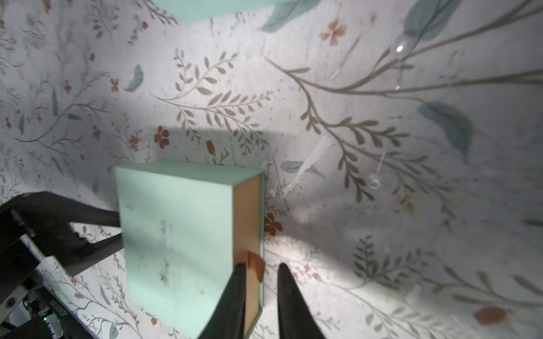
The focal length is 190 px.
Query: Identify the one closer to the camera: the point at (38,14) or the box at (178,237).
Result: the box at (178,237)
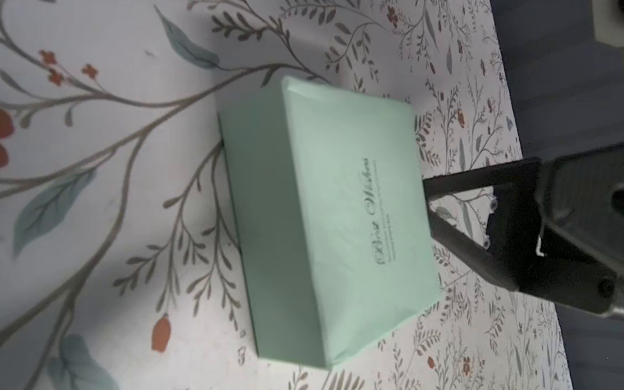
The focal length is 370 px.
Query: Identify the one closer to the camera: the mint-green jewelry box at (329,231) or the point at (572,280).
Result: the mint-green jewelry box at (329,231)
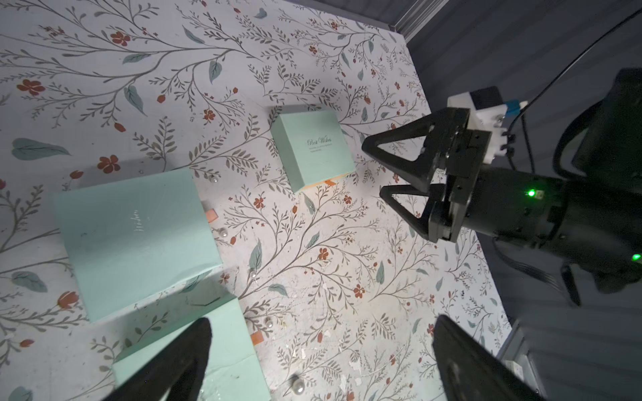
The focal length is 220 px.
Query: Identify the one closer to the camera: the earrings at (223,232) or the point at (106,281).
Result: the point at (106,281)
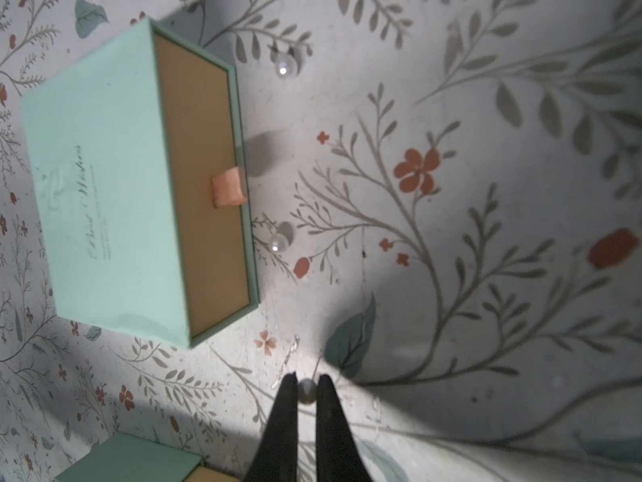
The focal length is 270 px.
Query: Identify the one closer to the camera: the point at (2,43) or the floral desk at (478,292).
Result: the floral desk at (478,292)
